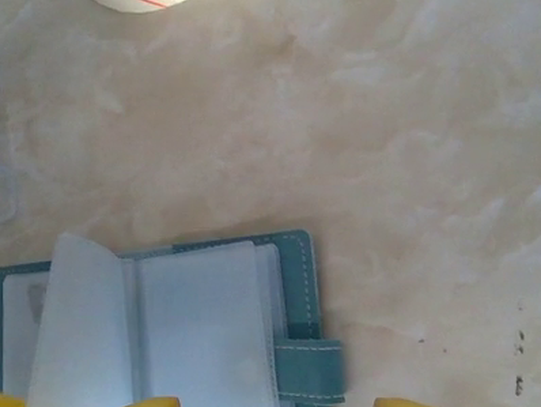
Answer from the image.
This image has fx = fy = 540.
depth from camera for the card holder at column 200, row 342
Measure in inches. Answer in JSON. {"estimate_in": 7.7}
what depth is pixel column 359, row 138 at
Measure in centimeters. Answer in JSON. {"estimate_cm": 20.4}
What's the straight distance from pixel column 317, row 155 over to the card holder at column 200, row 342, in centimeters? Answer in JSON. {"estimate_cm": 8.4}
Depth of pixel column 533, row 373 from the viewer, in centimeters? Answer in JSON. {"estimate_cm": 16.9}
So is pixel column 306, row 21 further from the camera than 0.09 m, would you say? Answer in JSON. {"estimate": true}
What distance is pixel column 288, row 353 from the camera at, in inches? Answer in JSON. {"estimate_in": 7.3}
